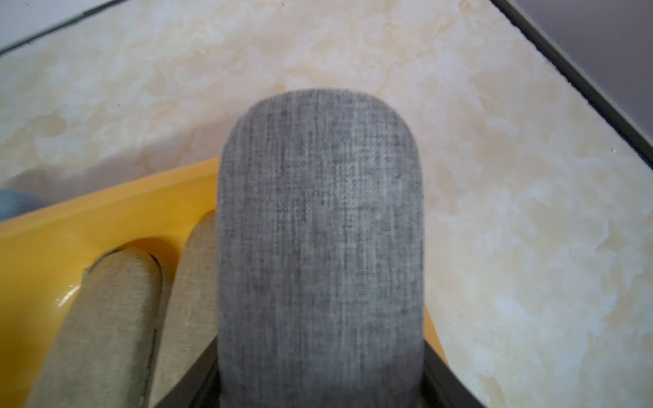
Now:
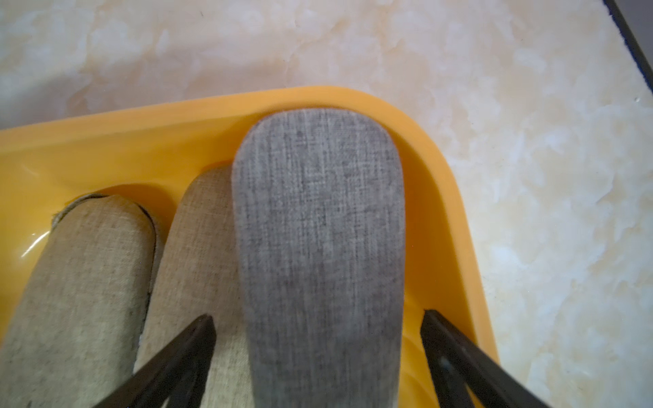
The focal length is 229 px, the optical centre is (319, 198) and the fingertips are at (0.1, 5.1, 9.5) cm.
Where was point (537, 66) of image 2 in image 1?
[510, 129]
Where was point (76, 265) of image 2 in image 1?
[98, 306]
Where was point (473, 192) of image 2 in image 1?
[466, 245]
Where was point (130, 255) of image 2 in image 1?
[140, 295]
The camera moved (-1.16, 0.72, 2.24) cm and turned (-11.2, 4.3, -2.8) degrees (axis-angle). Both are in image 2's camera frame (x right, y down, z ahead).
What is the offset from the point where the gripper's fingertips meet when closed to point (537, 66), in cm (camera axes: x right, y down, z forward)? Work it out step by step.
Same point in image 1: (510, 129)
Lens distortion: small
Without the rotation = (510, 129) rotated by (11.2, -4.3, 2.8) degrees = (500, 92)
Disparity in x = 500 − 537 = -37 px
Pixels from centre = 500 − 319 = 181 px
Depth = (focal length × move right − pixels from centre × move ahead) ÷ disparity = (229 × (-1.16) − 181 × 2.24) ÷ (-37) = (-265.64 − 405.44) ÷ (-37) = -671.08 ÷ (-37) = 18.1 cm
Right of the camera ≈ 17.3 cm
Down from the camera ≈ -9.8 cm
From the fingertips = (right, down, depth) − fingertips = (17.3, -9.8, 18.1) − (0.1, 5.1, 9.5) = (17.2, -14.9, 8.6) cm
Between the fingers? no
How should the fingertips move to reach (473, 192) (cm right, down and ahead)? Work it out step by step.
Same point in image 1: (466, 245)
Lens distortion: small
Without the rotation = (466, 245) rotated by (11.2, -4.3, 2.8) degrees = (439, 205)
Disparity in x = 439 − 473 = -34 px
Pixels from centre = 439 − 319 = 120 px
Depth = (focal length × move right − pixels from centre × move ahead) ÷ disparity = (229 × (-1.16) − 120 × 2.24) ÷ (-34) = (-265.64 − 268.8) ÷ (-34) = -534.44 ÷ (-34) = 15.7 cm
Right of the camera = (x − centre x) × depth ÷ focal length = (473 − 319) × 15.7 ÷ 229 = 10.6 cm
Down from the camera = (y − centre y) × depth ÷ focal length = (192 − 198) × 15.7 ÷ 229 = -0.4 cm
From the fingertips = (right, down, depth) − fingertips = (10.6, -0.4, 15.7) − (0.1, 5.1, 9.5) = (10.5, -5.5, 6.2) cm
Between the fingers? no
